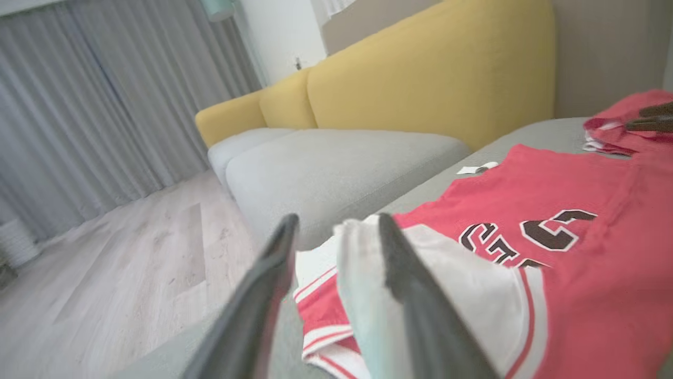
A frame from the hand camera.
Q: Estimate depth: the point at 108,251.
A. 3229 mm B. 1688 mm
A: B
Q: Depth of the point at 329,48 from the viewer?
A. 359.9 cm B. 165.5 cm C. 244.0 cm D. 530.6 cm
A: B
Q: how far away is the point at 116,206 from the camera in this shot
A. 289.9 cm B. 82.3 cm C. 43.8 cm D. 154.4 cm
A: A
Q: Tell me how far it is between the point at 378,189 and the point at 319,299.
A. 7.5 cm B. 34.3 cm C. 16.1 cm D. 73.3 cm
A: B
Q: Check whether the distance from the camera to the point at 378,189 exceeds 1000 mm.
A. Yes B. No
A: B
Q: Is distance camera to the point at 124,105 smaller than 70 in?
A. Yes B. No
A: B
